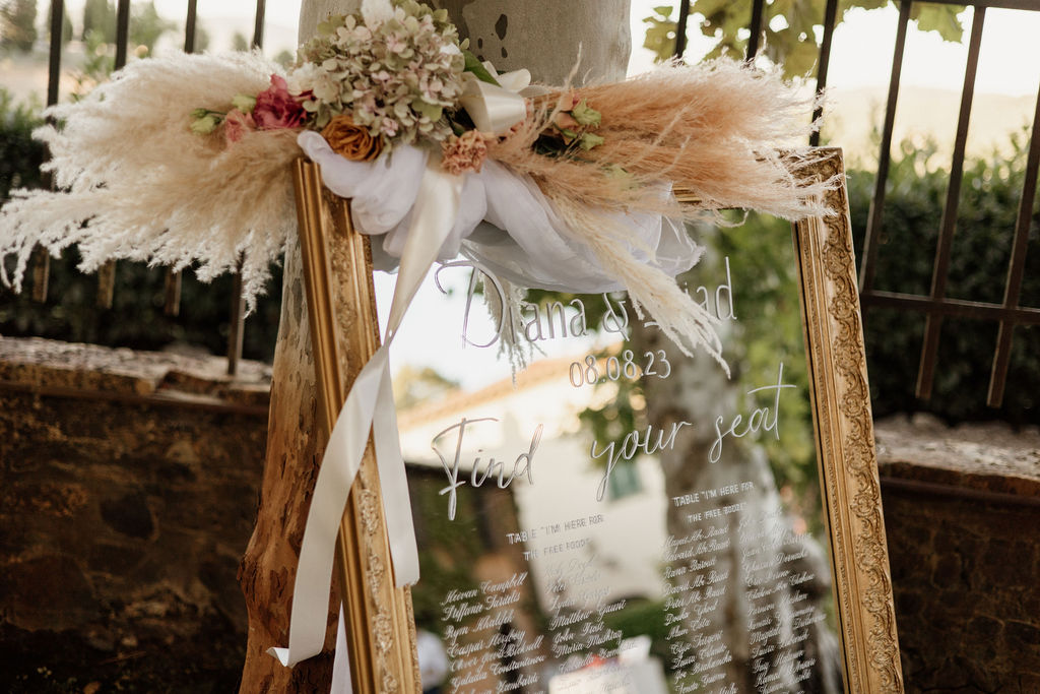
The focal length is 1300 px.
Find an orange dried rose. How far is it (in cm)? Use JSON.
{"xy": [351, 139], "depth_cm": 146.5}
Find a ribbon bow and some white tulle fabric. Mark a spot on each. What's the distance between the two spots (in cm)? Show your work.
Ribbon bow: pixel (354, 439), depth ≈ 148.9 cm
White tulle fabric: pixel (492, 222), depth ≈ 162.6 cm
Difference in the image plane ≈ 30.4 cm
Depth difference = 162.6 - 148.9 = 13.7 cm
Distance = √(difference in the image plane² + depth difference²) = √(30.4² + 13.7²) = 33.3 cm
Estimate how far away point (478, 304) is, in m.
1.645
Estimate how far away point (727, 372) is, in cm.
187.3
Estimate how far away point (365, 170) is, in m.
1.484
